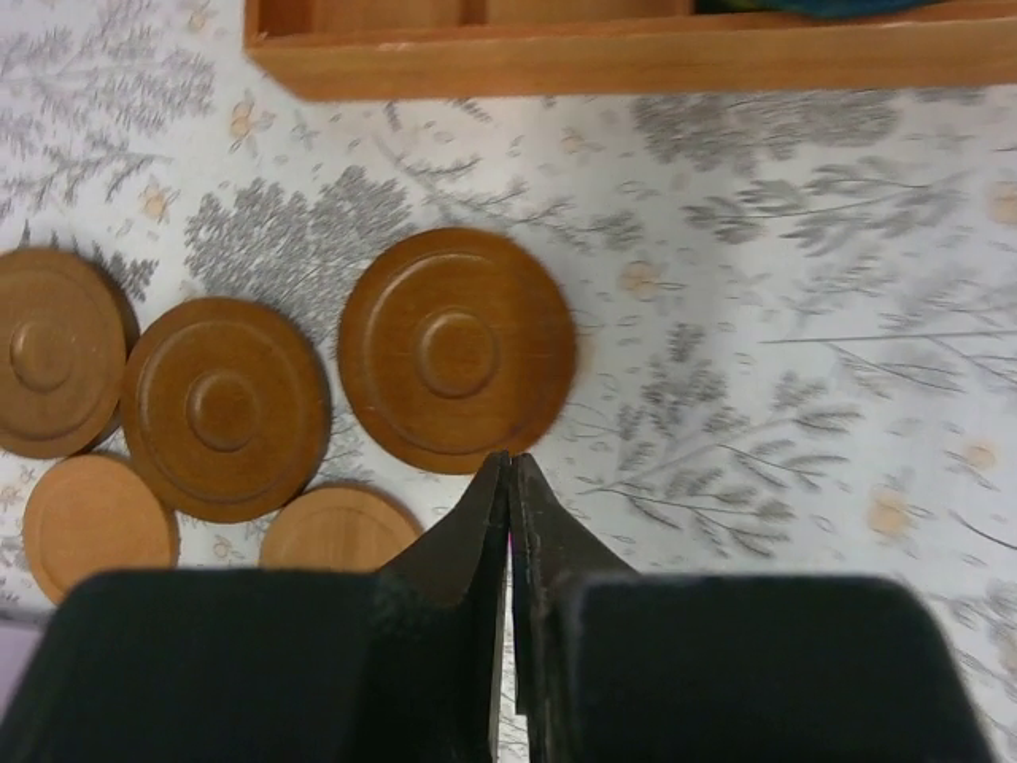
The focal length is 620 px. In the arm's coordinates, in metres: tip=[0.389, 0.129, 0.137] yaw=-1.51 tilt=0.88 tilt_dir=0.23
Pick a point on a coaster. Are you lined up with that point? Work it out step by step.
Coaster: pixel (456, 333)
Going straight down, the gripper lands at: (571, 426)
Error right in the image ~ -0.050 m
Error up in the image ~ 0.042 m
Image right, in the arm's axes = (cos(yaw), sin(yaw)) = (cos(-1.51), sin(-1.51)) = (0.061, -0.998)
Image up, in the arm's axes = (-sin(yaw), cos(yaw)) = (0.998, 0.061)
Move = error right * image right + error up * image up = -0.050 * (0.061, -0.998) + 0.042 * (0.998, 0.061) = (0.039, 0.052) m
Target = tip + move = (0.389, 0.129) + (0.039, 0.052) = (0.428, 0.181) m
Length of the move = sqrt(0.039**2 + 0.052**2) = 0.065 m
Lined up (within 0.02 m)? 0.065 >= 0.02, so no
